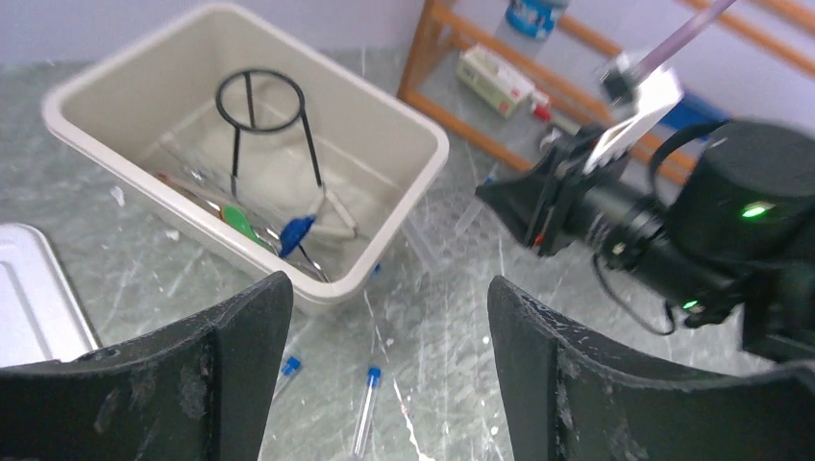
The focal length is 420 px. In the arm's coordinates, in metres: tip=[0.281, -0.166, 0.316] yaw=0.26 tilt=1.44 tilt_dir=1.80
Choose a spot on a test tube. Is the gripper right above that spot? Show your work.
Test tube: at (375, 374)
Spot straight below the gripper: (321, 408)
Error right in the image ≈ 0.049 m
Error up in the image ≈ 0.033 m
Image right, in the arm's axes = (cos(yaw), sin(yaw)) = (cos(0.26), sin(0.26)) = (0.966, 0.257)
Image up, in the arm's axes = (-sin(yaw), cos(yaw)) = (-0.257, 0.966)
Move = error right × image right + error up × image up = 0.049 × (0.966, 0.257) + 0.033 × (-0.257, 0.966) = (0.039, 0.044) m
Target = tip + move = (0.281, -0.166) + (0.039, 0.044) = (0.320, -0.122) m
Distance to move = √(0.039² + 0.044²) = 0.059 m
Lined up (within 0.02 m)? 0.059 ≥ 0.02, so no
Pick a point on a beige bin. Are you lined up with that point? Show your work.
Beige bin: at (131, 110)
Spot straight below the gripper: (321, 408)
Error right in the image ≈ -0.217 m
Error up in the image ≈ 0.236 m
Image right, in the arm's axes = (cos(yaw), sin(yaw)) = (cos(0.26), sin(0.26)) = (0.966, 0.257)
Image up, in the arm's axes = (-sin(yaw), cos(yaw)) = (-0.257, 0.966)
Move = error right × image right + error up × image up = -0.217 × (0.966, 0.257) + 0.236 × (-0.257, 0.966) = (-0.270, 0.172) m
Target = tip + move = (0.281, -0.166) + (-0.270, 0.172) = (0.011, 0.006) m
Distance to move = √((-0.270)² + 0.172²) = 0.320 m
Lined up (within 0.02 m)? 0.320 ≥ 0.02, so no
